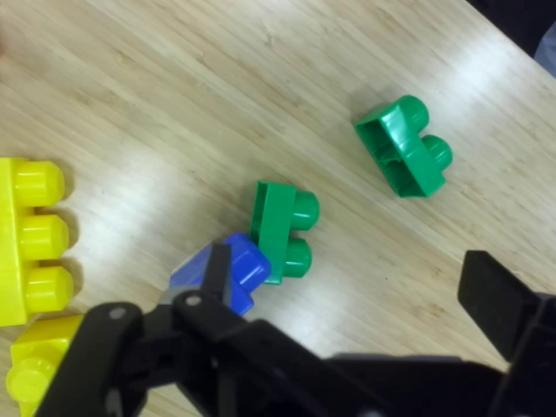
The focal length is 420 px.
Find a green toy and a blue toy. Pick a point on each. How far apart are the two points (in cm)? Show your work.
Green toy: pixel (413, 158), depth ≈ 26.8 cm
Blue toy: pixel (251, 265), depth ≈ 22.4 cm
Offset in the image plane ≈ 11.8 cm
Depth offset = 26.8 − 22.4 = 4.4 cm
Distance = √(offset in the image plane² + depth offset²) = √(11.8² + 4.4²) = 12.6 cm
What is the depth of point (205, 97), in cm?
27.0
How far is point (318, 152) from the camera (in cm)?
28.7
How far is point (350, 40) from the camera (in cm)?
28.2
